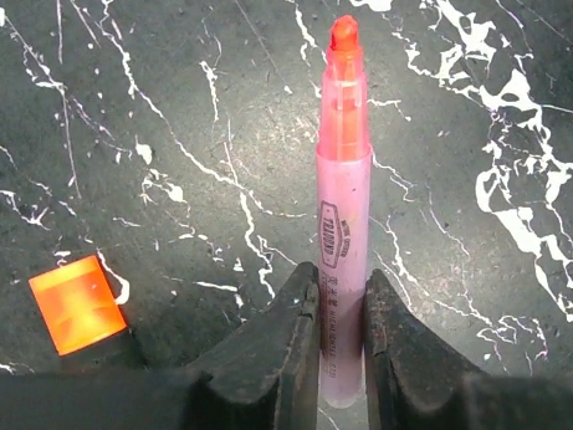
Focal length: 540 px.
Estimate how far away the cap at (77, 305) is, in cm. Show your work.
Real span ~ 3.2 cm
Edge pixels: (61, 268), (94, 343)
Span in the image = sqrt((94 - 61)**2 + (343 - 268)**2) = 82 px
Depth = focal length * real span / span in the image = 540 * 3.2 / 82 = 21.1 cm
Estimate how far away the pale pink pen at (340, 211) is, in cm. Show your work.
Real span ~ 1.0 cm
Edge pixels: (318, 211), (368, 211)
Span in the image = 368 - 318 = 50 px
Depth = focal length * real span / span in the image = 540 * 1.0 / 50 = 10.8 cm
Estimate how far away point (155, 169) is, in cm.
23.4
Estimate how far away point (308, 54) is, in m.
0.25
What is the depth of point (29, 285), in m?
0.22
